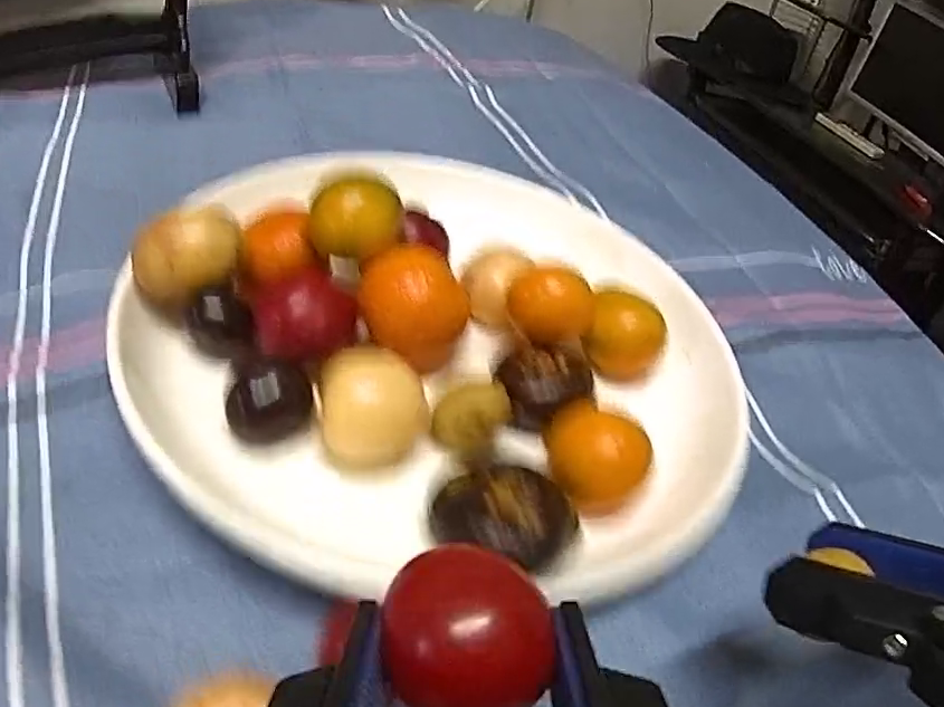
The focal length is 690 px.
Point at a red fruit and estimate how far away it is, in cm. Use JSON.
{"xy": [468, 636], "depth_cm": 10.4}
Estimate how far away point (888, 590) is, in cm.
13.3
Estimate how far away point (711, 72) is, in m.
1.08
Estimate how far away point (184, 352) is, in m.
0.25
